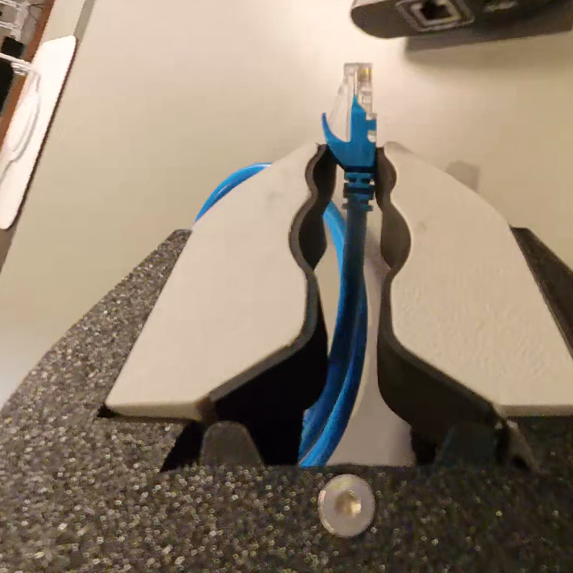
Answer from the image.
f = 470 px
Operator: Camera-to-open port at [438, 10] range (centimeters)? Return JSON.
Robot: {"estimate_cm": 14}
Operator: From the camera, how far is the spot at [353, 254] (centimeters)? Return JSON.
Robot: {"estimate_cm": 13}
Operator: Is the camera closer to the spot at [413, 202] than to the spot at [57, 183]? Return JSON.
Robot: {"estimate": true}
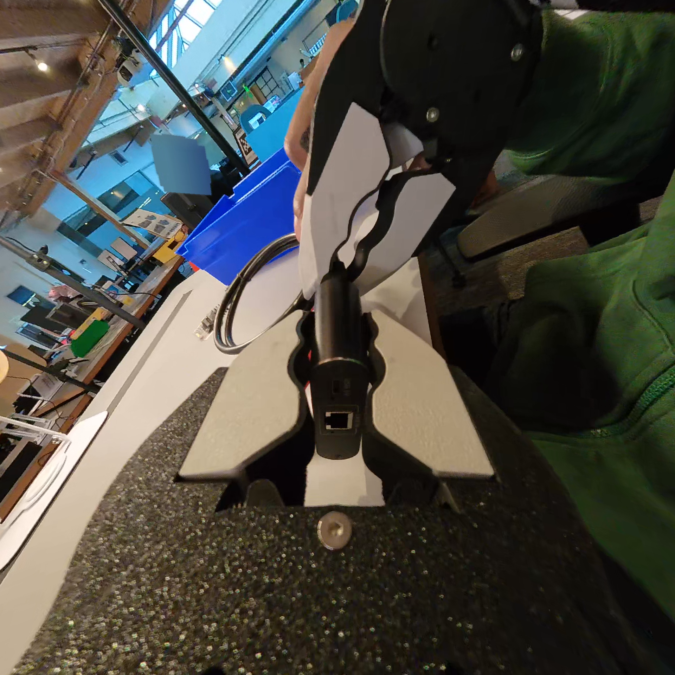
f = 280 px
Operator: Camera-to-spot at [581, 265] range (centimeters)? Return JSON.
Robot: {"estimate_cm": 25}
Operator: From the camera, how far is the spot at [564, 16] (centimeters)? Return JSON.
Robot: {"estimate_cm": 18}
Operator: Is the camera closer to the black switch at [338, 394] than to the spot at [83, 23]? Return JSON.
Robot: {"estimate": true}
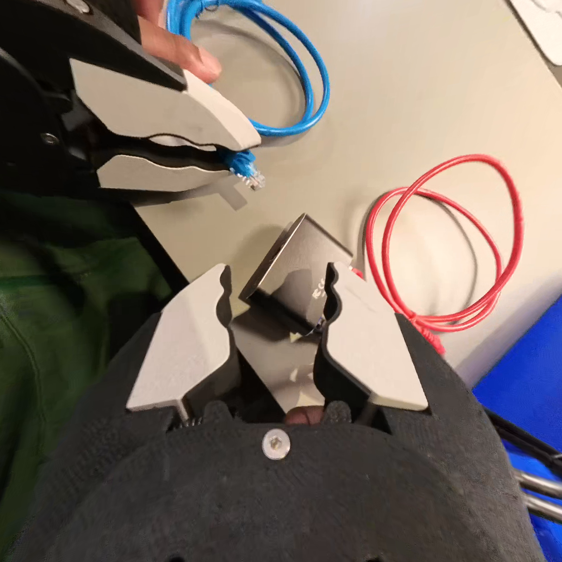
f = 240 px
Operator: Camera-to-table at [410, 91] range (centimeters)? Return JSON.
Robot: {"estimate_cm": 26}
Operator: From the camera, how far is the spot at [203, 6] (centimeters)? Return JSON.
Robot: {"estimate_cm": 18}
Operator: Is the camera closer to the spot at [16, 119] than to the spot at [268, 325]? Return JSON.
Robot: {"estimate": true}
